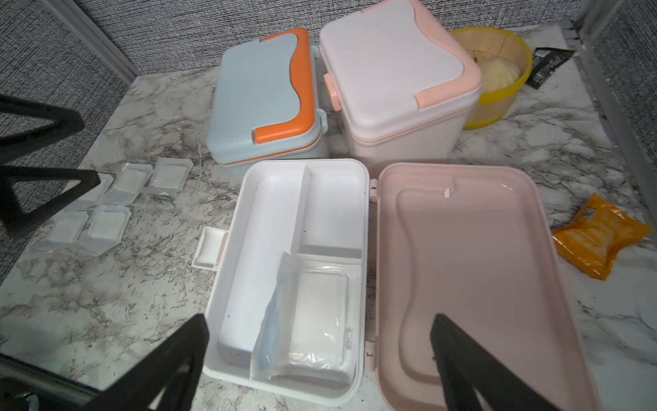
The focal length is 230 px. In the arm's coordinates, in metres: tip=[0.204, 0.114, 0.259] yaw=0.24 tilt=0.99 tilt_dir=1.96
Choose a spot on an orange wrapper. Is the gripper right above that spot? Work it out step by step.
Orange wrapper: at (585, 244)
Where the gripper would land: (352, 335)
Offset right in the picture ~ 0.284 m
Offset up in the picture ~ 0.094 m
Picture right, in the arm's axes = (cos(yaw), sin(yaw)) = (cos(0.24), sin(0.24)) = (0.971, 0.238)
Picture up, in the arm's axes = (-sin(yaw), cos(yaw)) = (-0.238, 0.971)
Move = offset right * picture right + offset up * picture up = 0.284 * (0.971, 0.238) + 0.094 * (-0.238, 0.971) = (0.253, 0.159) m
New position = tip + move = (0.204, 0.114) + (0.253, 0.159) = (0.457, 0.273) m
Distance to move = sqrt(0.253**2 + 0.159**2) = 0.299 m
Lined up (within 0.02 m)? 0.299 >= 0.02, so no
